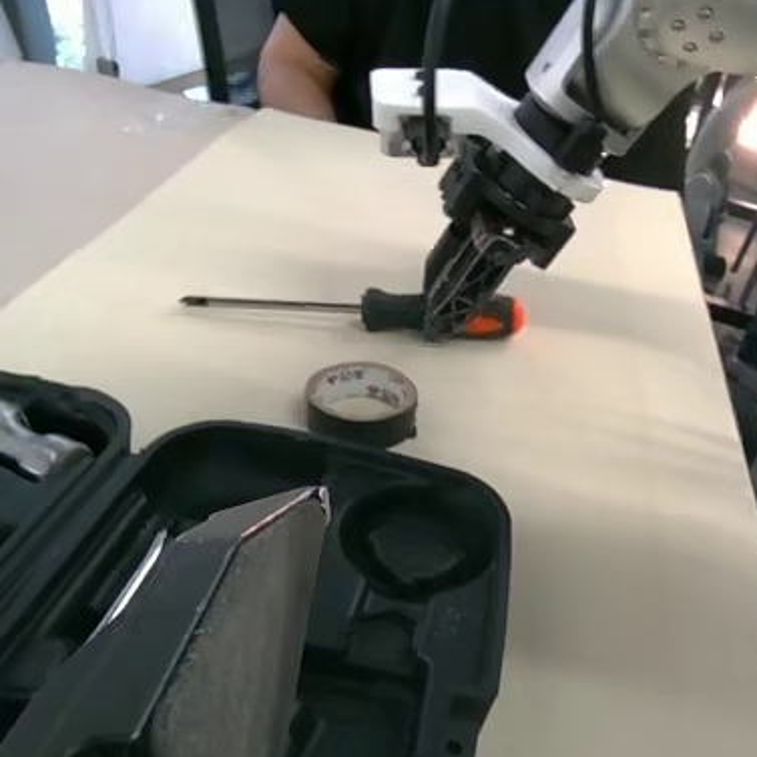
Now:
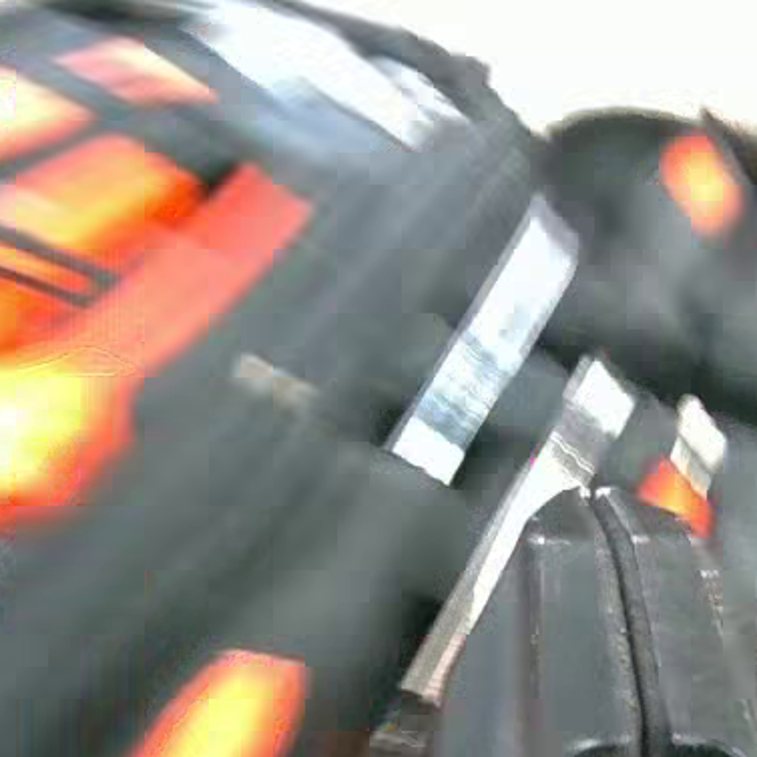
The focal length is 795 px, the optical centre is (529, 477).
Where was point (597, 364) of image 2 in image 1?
hidden
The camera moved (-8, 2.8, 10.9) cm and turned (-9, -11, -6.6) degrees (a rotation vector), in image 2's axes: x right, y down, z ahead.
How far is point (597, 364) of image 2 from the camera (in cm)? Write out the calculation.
Same point in image 1: hidden, so can't triangulate
Estimated depth ≈ 16.7 cm
